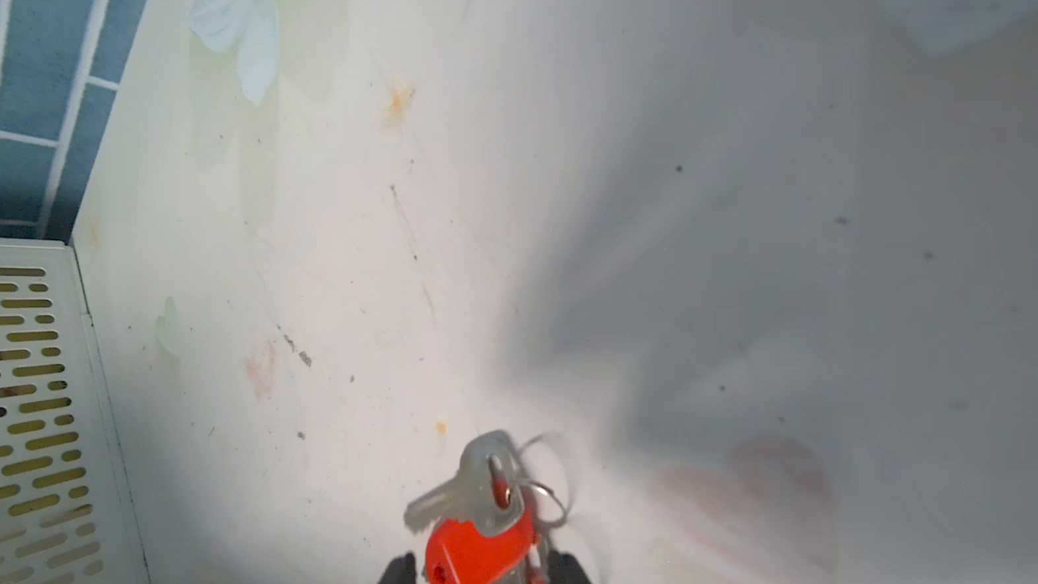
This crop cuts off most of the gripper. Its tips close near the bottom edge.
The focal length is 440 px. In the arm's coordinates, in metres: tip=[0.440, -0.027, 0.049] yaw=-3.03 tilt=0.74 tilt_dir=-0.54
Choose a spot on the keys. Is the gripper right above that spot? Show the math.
Keys: at (468, 550)
Going straight down, the gripper lands at: (553, 507)
Gap right in the picture ≈ -0.027 m
Gap up in the picture ≈ -0.018 m
Picture right, in the arm's axes = (cos(yaw), sin(yaw)) = (cos(-3.03), sin(-3.03)) = (-0.994, -0.111)
Picture up, in the arm's axes = (-sin(yaw), cos(yaw)) = (0.111, -0.994)
Move = gap right × picture right + gap up × picture up = -0.027 × (-0.994, -0.111) + (-0.018) × (0.111, -0.994) = (0.025, 0.021) m
Goal = tip + move = (0.440, -0.027) + (0.025, 0.021) = (0.465, -0.006) m
Length of the move = √(0.025² + 0.021²) = 0.033 m
Lined up (within 0.02 m)? 0.033 ≥ 0.02, so no
